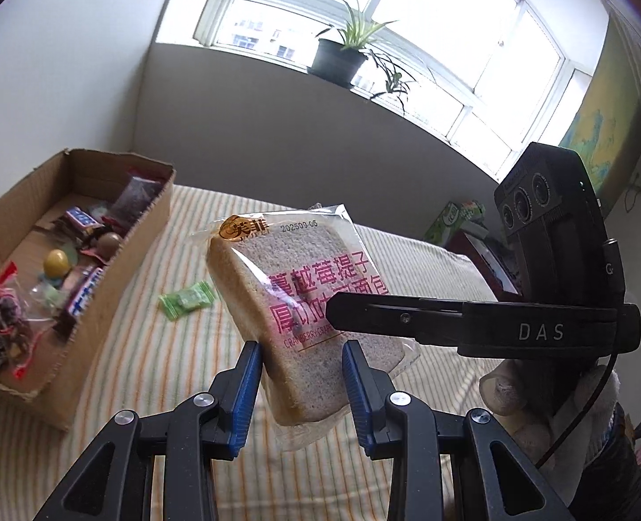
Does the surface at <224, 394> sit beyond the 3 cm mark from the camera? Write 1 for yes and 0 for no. 1
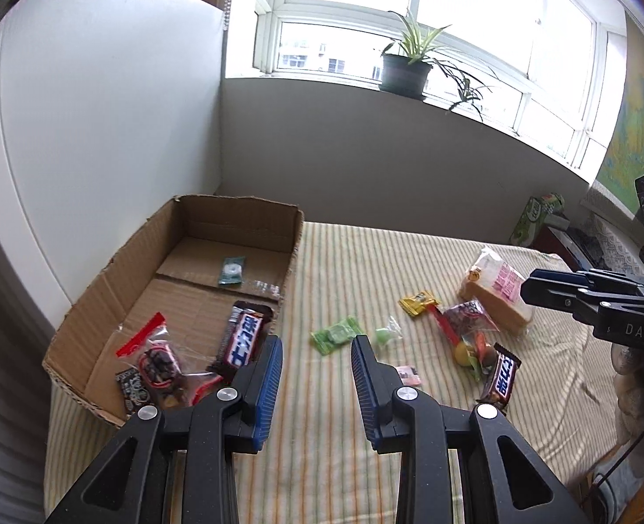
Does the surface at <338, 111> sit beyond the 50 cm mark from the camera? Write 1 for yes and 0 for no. 1
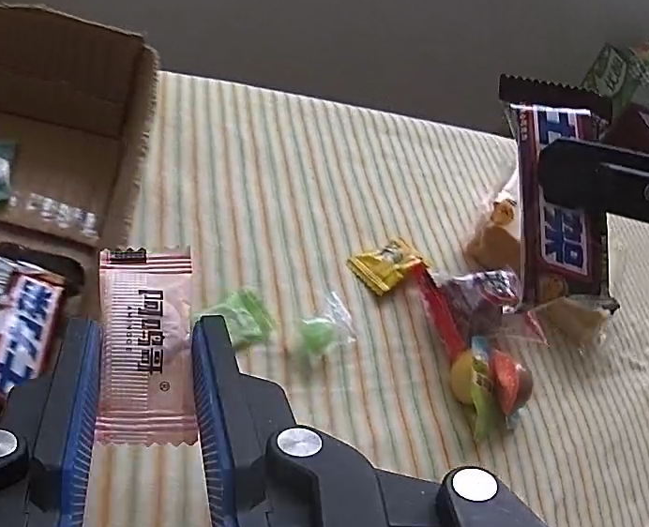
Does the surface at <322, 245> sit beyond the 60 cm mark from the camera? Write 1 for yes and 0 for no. 0
